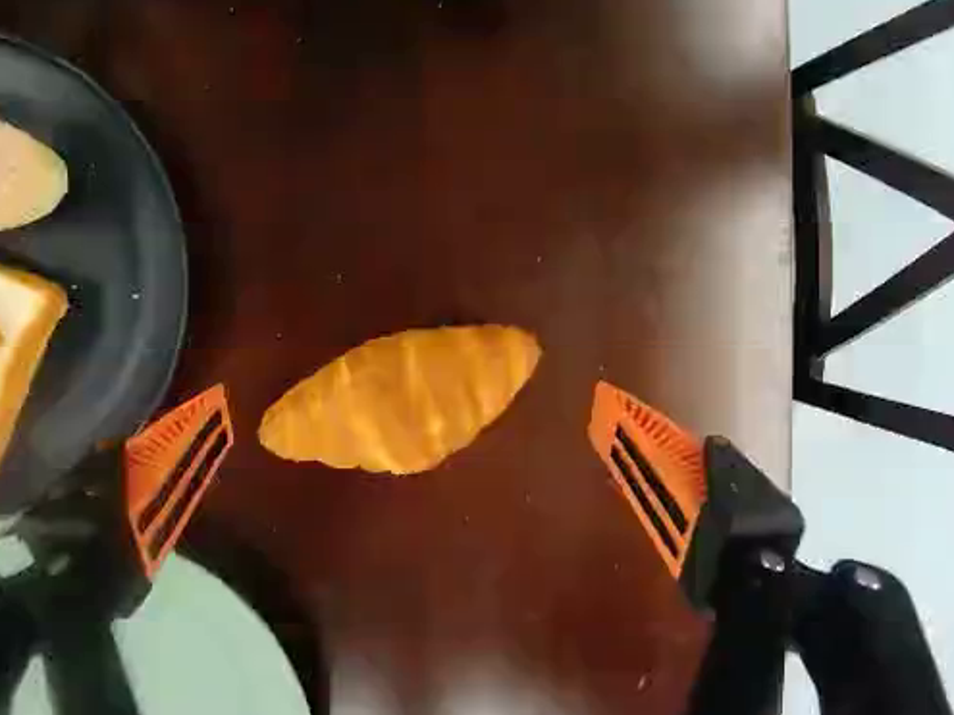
**Question:** Compute the real length of the croissant near column 411, row 397. Report lengths in cm. Just the number.
**Answer:** 12

**Question:** How wide should I open the fingers to get around the croissant near column 411, row 397? Report lengths in cm. Just the number.
**Answer:** 6

**Question:** Not the pixel distance, the real one: how far is the black plate near column 110, row 243 from the croissant near column 411, row 397? Report lengths in cm. Just the number.
**Answer:** 18

